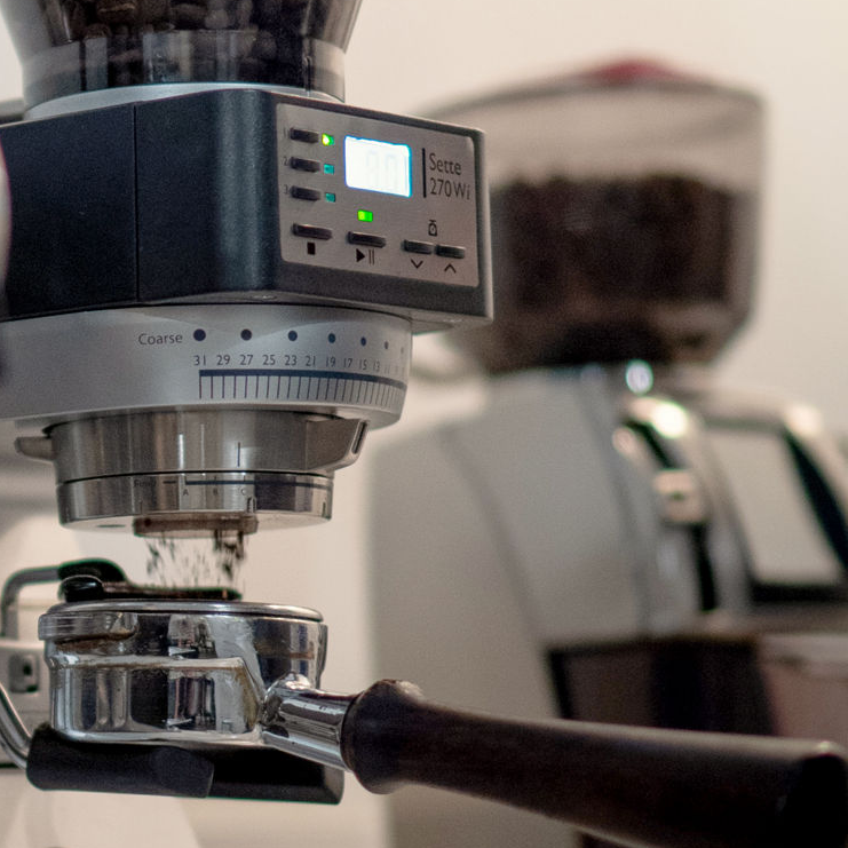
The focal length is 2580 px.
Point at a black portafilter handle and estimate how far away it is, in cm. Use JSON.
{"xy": [631, 786], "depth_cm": 55.9}
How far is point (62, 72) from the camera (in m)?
0.734
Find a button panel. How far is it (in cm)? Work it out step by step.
Pixel: (377, 195)
Opposite edges: (277, 150), (476, 238)
Size in the image = √((476 - 277)² + (238 - 150)²) = 218 px
Actual size ≈ 5.8 cm
Distance from the camera = focal length · actual size / size in the image = 2580 · 5.8 / 218 = 68.6 cm
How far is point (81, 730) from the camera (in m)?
0.692
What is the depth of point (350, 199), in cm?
68.4
